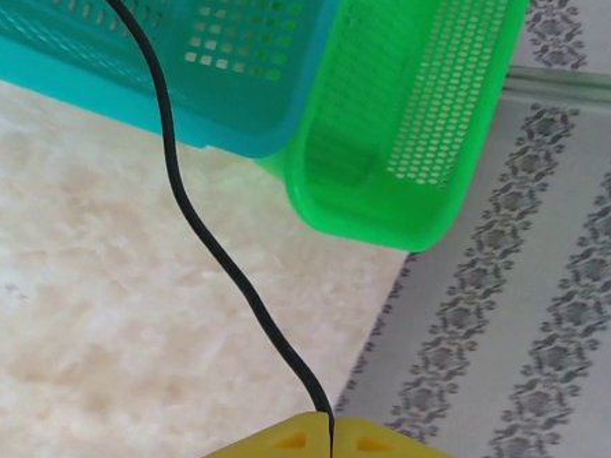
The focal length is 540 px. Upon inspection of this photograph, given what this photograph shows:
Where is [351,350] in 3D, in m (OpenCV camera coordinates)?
(0.058, 0.151, 0.668)

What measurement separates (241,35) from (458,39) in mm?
296

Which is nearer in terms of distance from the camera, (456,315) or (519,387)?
(519,387)

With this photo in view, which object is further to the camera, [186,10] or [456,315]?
[456,315]

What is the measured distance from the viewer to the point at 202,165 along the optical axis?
0.425m

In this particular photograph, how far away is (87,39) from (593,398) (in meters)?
0.614

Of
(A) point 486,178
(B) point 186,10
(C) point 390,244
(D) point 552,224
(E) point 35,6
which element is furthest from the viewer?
(A) point 486,178

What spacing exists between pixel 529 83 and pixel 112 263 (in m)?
0.645

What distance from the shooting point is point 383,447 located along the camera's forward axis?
0.078m

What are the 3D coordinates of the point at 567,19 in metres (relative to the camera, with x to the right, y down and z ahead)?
(0.321, -0.256, 0.653)

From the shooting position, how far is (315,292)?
58.0cm

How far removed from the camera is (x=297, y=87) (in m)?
0.331

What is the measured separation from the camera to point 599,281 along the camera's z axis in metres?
0.642

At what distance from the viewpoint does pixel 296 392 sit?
605 mm

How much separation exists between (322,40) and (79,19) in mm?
144

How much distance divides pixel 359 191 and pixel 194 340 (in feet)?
0.738

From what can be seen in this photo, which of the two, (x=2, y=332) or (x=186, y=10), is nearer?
(x=2, y=332)

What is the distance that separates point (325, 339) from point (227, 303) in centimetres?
17.1

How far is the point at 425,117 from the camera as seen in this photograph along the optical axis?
1.862 feet

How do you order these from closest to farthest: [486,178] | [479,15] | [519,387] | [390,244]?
[390,244]
[479,15]
[519,387]
[486,178]

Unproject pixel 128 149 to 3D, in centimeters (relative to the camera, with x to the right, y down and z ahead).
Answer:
(-12.0, -5.4, 37.6)

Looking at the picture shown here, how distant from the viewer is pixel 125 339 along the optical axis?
417 millimetres

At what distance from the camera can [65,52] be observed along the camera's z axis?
25.3cm
